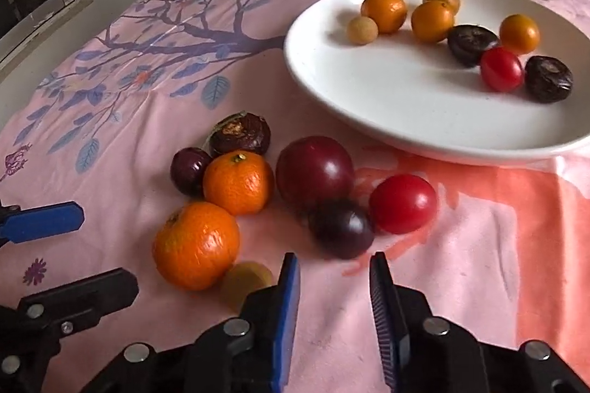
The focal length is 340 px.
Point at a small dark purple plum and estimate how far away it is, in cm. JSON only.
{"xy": [343, 228], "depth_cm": 14.5}
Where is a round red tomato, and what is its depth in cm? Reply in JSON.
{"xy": [403, 203], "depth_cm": 15.2}
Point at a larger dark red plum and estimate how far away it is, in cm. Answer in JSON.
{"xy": [316, 173], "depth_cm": 15.8}
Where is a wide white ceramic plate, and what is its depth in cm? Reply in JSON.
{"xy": [386, 104], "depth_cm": 21.6}
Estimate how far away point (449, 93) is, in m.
0.22
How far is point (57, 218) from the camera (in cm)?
15.1
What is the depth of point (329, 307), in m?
0.15
